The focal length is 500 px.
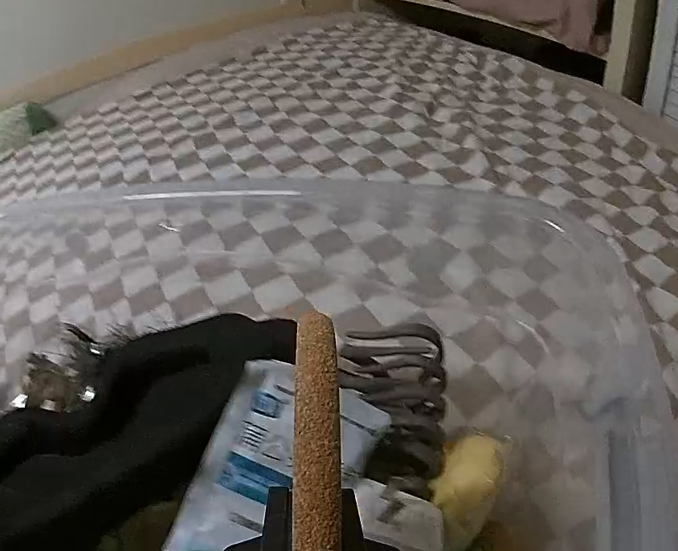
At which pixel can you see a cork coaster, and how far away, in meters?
[316, 467], 0.080 meters

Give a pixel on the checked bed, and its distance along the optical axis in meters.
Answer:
[467, 130], 0.698 meters

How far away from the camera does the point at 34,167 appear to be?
2.610ft

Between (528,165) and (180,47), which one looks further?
(180,47)

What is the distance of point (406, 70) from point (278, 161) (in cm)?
38.1

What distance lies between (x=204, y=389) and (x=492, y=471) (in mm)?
137

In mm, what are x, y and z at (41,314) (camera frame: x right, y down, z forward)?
(-318, 29, 465)

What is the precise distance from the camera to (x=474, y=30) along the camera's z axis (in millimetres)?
1132

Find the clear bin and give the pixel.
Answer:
[639,451]

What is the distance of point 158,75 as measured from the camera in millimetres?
1028

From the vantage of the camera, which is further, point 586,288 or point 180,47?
point 180,47

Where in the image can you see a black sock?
(81, 459)

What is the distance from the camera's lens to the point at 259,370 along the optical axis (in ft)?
0.66

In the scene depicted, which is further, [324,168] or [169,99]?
[169,99]

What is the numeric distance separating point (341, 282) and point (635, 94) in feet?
2.28

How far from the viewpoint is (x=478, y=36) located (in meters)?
1.13

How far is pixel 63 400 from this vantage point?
0.956ft

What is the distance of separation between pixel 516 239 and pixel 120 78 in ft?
3.75

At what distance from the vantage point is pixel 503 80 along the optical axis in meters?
0.83

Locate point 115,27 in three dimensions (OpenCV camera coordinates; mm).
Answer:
(-508, -621, 999)

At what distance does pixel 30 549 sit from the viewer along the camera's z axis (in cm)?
14.9
